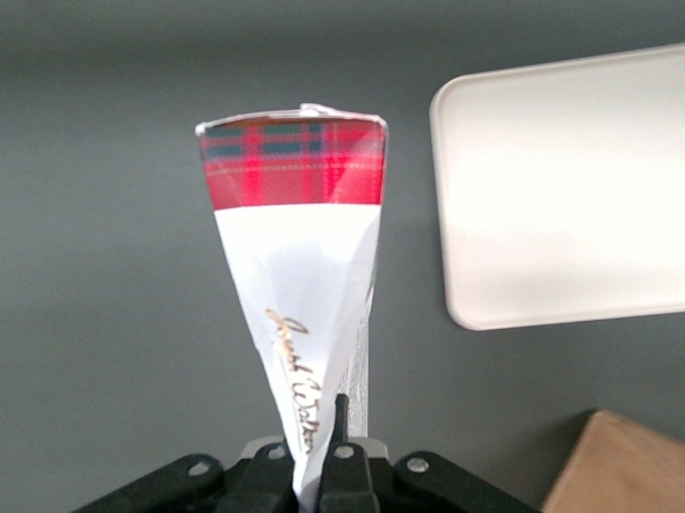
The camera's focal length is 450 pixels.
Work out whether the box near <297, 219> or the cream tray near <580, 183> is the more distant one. the cream tray
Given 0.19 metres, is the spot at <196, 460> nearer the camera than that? yes
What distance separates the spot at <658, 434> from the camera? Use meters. approx. 0.486 metres
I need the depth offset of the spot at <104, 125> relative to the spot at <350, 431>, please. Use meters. approx. 0.257 metres
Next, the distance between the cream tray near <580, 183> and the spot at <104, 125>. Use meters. approx. 0.520 metres
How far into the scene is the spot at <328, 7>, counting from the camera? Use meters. approx. 0.470 metres
